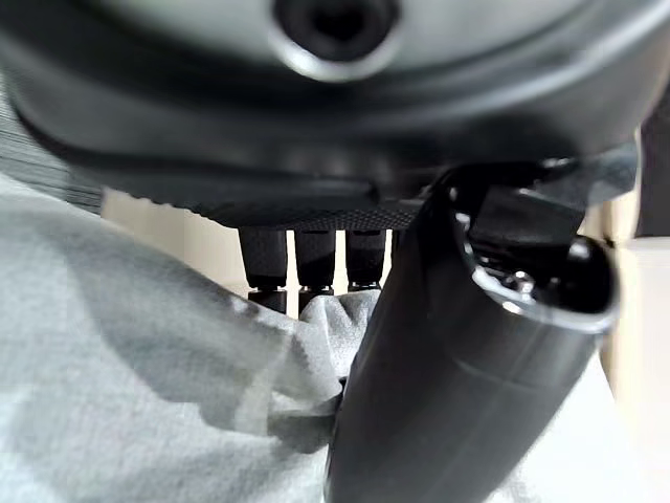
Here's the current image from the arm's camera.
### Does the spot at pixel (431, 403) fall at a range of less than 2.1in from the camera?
no

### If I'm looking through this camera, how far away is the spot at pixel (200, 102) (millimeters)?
53mm

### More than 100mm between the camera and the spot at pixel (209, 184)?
no

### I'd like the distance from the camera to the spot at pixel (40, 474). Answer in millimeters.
99mm

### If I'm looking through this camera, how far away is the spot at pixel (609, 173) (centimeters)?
6.4cm

